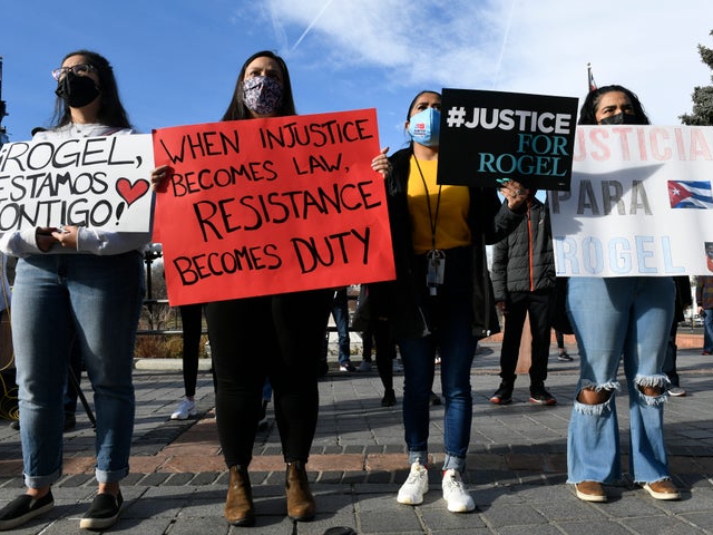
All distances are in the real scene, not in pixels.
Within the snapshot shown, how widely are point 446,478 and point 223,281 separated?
140cm

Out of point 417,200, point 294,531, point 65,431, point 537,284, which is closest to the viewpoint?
point 294,531

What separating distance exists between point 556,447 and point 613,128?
80.2 inches

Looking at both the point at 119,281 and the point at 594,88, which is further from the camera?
the point at 594,88

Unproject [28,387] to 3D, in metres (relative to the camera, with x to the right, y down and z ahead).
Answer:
(-1.44, 0.53, 2.64)

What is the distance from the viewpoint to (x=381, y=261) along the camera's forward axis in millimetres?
2801

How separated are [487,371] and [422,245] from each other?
668cm

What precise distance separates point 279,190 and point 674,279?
2.11 m

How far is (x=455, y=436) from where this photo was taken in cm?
287

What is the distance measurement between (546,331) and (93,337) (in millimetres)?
4350

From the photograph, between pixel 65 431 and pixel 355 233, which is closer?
pixel 355 233

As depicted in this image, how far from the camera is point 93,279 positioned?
266 cm

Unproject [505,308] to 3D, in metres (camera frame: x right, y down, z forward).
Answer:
(1.52, 0.41, 6.02)

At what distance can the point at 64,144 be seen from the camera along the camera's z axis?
9.44 feet

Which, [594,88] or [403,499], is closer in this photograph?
[403,499]

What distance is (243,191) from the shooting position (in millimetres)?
2863

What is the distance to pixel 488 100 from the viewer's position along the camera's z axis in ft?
9.21

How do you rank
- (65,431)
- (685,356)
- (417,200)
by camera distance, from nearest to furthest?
1. (417,200)
2. (65,431)
3. (685,356)

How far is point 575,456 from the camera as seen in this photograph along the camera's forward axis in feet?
9.53

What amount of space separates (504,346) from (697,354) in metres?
9.04

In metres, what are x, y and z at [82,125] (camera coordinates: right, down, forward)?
(-1.35, -0.70, 2.96)

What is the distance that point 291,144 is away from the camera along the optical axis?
9.54ft

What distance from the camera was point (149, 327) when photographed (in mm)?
11933
